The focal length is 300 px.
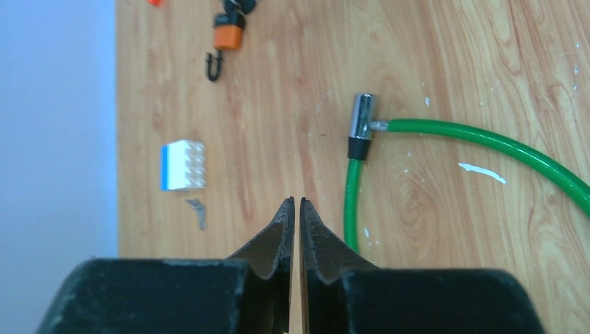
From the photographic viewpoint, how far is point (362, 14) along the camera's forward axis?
293 mm

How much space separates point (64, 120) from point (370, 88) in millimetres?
558

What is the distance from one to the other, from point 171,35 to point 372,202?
1.442 feet

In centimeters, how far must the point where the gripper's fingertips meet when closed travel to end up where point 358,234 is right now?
14.7

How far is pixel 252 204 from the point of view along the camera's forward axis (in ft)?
1.18

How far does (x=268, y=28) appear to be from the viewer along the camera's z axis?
1.204ft

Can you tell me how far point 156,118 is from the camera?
0.51 metres

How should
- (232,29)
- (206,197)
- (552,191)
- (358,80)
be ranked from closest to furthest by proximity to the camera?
(552,191) < (358,80) < (232,29) < (206,197)

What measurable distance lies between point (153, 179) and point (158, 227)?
0.263ft

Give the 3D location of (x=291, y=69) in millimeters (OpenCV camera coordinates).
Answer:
(-10, -114, 340)

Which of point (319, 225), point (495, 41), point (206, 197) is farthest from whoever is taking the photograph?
point (206, 197)

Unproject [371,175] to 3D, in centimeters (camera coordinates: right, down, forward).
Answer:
(6.5, 0.5, 27.6)

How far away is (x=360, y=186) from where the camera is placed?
0.28 metres

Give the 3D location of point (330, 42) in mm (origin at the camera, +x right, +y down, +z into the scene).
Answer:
(31, -133, 313)

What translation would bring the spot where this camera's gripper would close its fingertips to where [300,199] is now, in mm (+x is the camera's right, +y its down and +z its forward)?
(1, 14, 171)

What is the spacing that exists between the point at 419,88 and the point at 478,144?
2.64 inches

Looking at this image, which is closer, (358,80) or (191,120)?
(358,80)

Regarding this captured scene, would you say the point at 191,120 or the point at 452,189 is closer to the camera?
the point at 452,189

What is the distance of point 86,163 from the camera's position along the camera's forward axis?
556 mm

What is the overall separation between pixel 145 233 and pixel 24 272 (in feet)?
0.59

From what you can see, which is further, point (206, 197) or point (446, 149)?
point (206, 197)

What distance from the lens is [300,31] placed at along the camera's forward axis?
33.8cm

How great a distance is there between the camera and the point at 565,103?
0.655 ft

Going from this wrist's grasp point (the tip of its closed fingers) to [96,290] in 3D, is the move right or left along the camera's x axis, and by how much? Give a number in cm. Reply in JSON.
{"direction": "left", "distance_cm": 2.1}

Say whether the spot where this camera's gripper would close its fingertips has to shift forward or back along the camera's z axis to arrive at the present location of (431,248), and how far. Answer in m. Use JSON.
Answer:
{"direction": "forward", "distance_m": 0.092}

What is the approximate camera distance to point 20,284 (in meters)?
0.45
